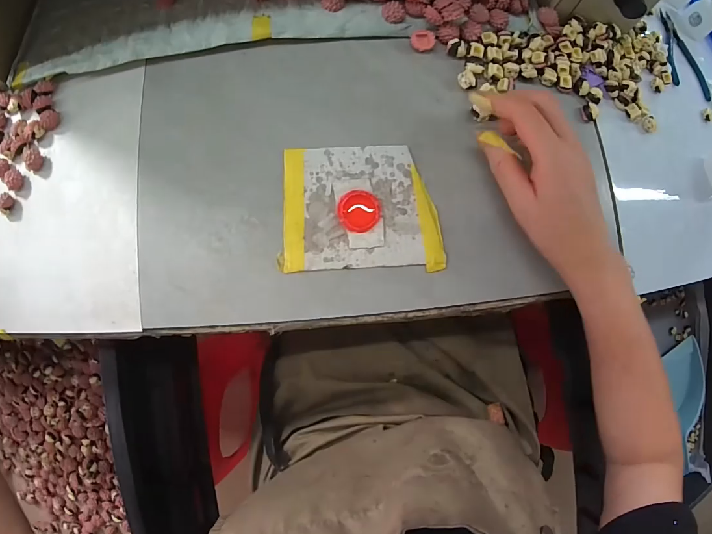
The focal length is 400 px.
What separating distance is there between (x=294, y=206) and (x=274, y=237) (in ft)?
0.087

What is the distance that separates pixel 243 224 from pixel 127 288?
10.6 centimetres

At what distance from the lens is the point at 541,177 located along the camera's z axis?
237 millimetres

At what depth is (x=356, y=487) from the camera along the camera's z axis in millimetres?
232

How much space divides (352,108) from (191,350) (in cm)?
41.9

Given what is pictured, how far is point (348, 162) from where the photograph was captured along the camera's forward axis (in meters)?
0.287

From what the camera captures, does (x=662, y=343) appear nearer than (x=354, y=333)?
No

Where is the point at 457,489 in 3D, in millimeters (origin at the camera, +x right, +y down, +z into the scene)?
(58, 118, 187)

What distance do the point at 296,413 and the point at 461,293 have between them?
226 mm

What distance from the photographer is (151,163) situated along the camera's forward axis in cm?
28.1

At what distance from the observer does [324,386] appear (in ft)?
1.331

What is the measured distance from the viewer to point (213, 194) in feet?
0.924

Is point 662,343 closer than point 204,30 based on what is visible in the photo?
No

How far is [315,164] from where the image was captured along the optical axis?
28.5cm

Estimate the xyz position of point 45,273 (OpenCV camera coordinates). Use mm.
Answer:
(-265, 7, 268)

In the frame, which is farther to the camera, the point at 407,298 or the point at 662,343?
the point at 662,343

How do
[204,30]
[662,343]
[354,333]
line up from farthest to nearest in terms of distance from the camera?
1. [662,343]
2. [354,333]
3. [204,30]

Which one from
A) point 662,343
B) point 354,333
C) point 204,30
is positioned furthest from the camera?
point 662,343

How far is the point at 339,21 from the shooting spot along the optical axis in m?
0.285

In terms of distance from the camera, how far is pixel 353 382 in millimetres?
408

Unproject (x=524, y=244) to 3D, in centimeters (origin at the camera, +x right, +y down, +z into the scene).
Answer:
(13.2, -1.7, 29.2)

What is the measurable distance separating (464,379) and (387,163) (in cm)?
24.9

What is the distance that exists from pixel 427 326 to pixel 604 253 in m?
0.218
